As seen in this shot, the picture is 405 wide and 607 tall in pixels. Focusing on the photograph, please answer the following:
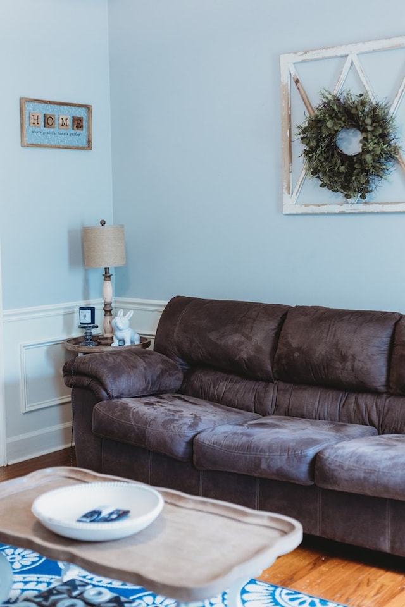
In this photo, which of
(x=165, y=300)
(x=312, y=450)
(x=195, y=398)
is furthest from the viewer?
(x=165, y=300)

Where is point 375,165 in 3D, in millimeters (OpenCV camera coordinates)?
(817, -650, 3553)

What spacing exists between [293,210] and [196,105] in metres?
0.93

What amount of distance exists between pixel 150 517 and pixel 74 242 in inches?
108

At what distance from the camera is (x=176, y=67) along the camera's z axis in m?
4.44

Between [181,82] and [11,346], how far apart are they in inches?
71.9

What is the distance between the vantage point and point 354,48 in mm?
3637

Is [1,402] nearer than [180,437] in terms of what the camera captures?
No

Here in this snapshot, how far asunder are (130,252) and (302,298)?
1.30 meters

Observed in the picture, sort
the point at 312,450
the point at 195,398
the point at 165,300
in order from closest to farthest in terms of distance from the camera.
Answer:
1. the point at 312,450
2. the point at 195,398
3. the point at 165,300

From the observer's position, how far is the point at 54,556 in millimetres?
2053

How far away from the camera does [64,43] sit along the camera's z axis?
4480 millimetres

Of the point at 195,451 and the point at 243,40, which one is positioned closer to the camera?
the point at 195,451

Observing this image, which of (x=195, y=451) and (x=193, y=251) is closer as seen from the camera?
(x=195, y=451)

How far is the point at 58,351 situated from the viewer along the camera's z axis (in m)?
4.51

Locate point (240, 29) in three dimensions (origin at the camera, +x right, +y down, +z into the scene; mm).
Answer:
(206, -1503, 4125)

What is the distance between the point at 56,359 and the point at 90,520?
2.47 m

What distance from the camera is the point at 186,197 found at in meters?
4.46

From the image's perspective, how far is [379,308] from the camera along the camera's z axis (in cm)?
371

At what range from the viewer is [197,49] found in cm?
433

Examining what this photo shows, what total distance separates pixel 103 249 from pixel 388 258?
5.29 ft

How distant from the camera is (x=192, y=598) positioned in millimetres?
1795

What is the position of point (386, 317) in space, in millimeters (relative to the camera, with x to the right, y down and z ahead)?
(827, 64, 3373)
